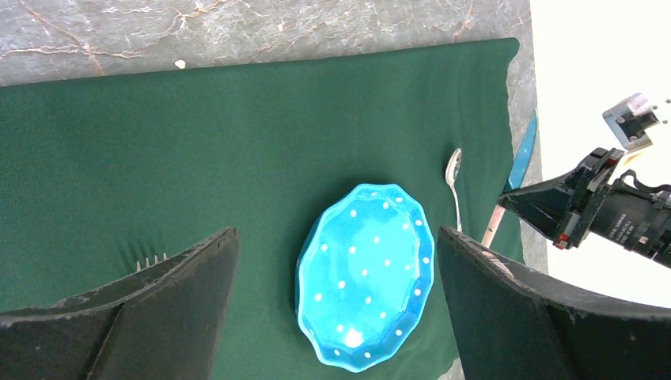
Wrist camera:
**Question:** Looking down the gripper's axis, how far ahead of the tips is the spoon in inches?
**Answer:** 9.6 in

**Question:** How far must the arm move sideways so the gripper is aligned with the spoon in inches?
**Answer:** Right: 6.2 in

